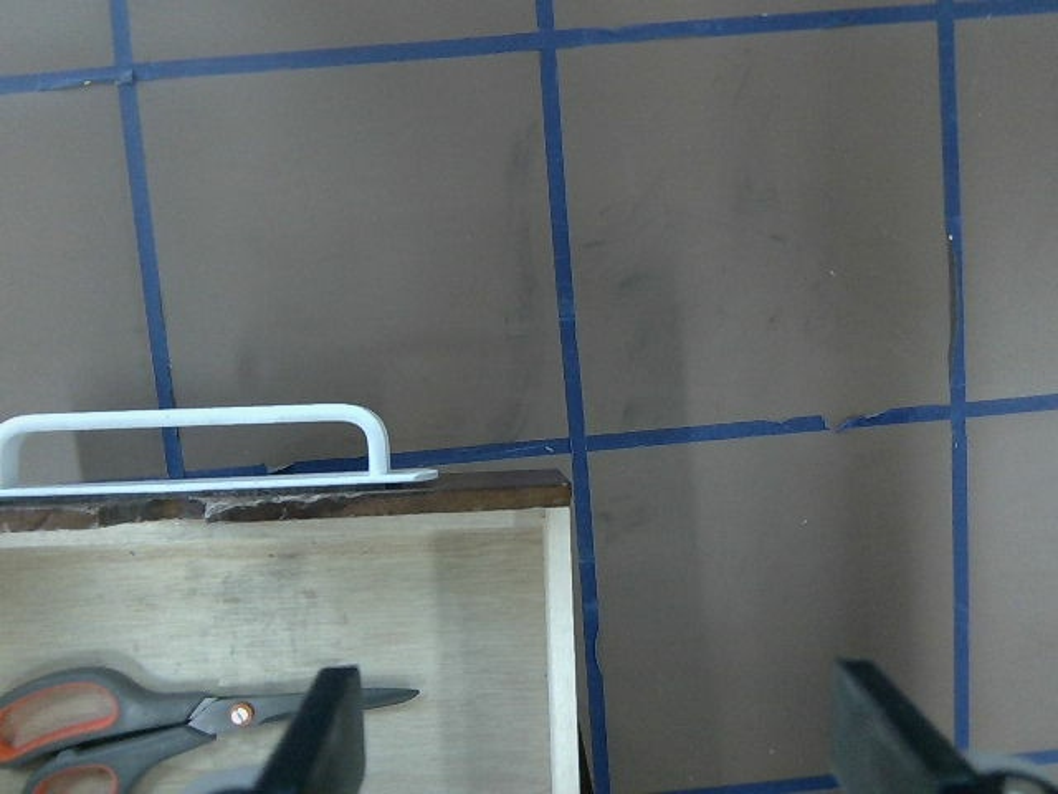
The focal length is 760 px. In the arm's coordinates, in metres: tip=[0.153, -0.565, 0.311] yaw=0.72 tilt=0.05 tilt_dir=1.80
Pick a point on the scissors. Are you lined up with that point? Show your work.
Scissors: at (68, 712)
Where the gripper would land: (555, 525)
Error right in the image ≈ -0.230 m
Error up in the image ≈ -0.097 m
Image right, in the arm's axes = (cos(yaw), sin(yaw)) = (cos(0.72), sin(0.72)) = (0.752, 0.659)
Image up, in the arm's axes = (-sin(yaw), cos(yaw)) = (-0.659, 0.752)
Move = error right · image right + error up · image up = -0.230 · (0.752, 0.659) + (-0.097) · (-0.659, 0.752) = (-0.109, -0.225) m
Target = tip + move = (0.153, -0.565) + (-0.109, -0.225) = (0.044, -0.790) m
Distance to move = √((-0.109)² + (-0.225)²) = 0.250 m
Lined up (within 0.02 m)? 0.250 ≥ 0.02, so no
